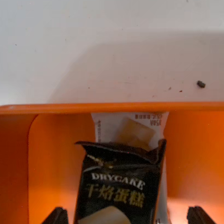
How far away does the tilted black cookie packet near (118, 199) sit from the point where this was shot? Use a full sentence. The depth of the tilted black cookie packet near (118, 199) is 3.8 inches.
distance from camera to the spot at pixel (161, 134)? Use a full sentence. From the lens, the spot at pixel (161, 134) is about 4.3 inches away.
Please estimate how far the tilted black cookie packet near (118, 199) lies from the spot at pixel (161, 134). Use a full sentence. Taking depth into account, the tilted black cookie packet near (118, 199) and the spot at pixel (161, 134) are 1.7 inches apart.
So is the spot at pixel (192, 133) further from the camera than 3 inches, would you say? yes
depth of the spot at pixel (7, 46)
Use a full sentence. The range from the camera to the spot at pixel (7, 46) is 5.5 inches.
Along the viewing direction, how far away is the spot at pixel (103, 16)? Use a full sentence. Measured from the camera, the spot at pixel (103, 16) is 5.0 inches away.
